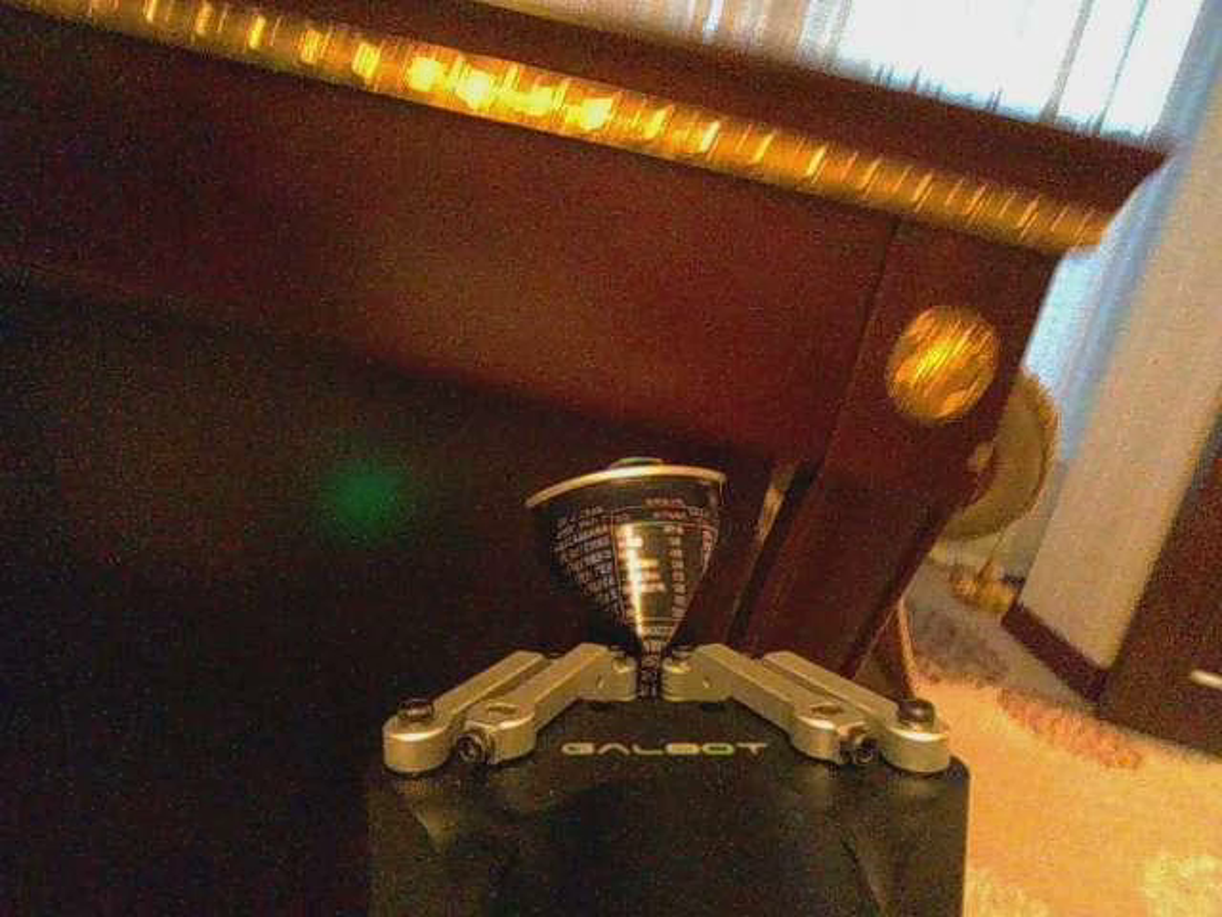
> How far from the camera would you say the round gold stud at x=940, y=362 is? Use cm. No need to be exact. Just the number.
32
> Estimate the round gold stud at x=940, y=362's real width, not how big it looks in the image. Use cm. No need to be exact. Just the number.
4
